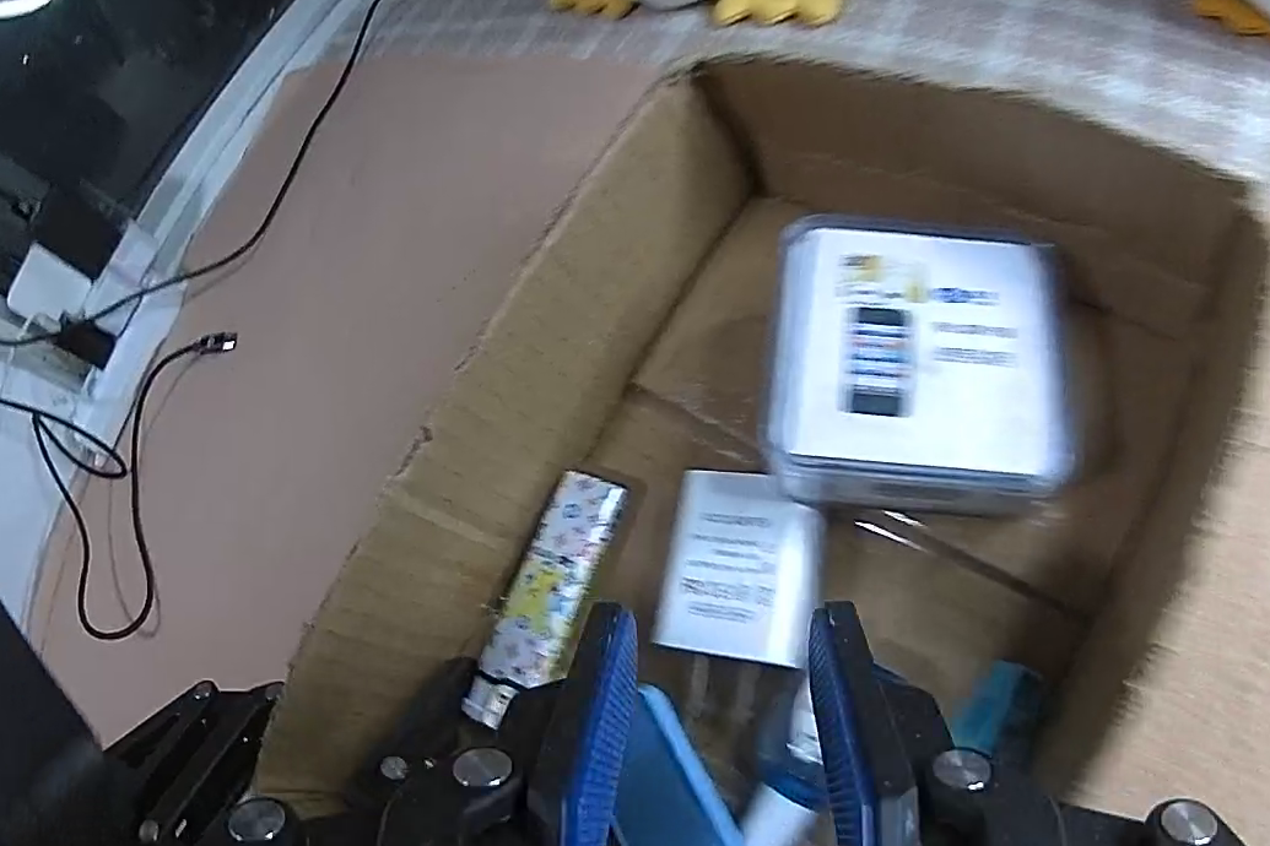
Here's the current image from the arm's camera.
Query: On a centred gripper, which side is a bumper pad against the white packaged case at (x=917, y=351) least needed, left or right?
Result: left
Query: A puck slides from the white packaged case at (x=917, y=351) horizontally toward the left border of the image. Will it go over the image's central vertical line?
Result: yes
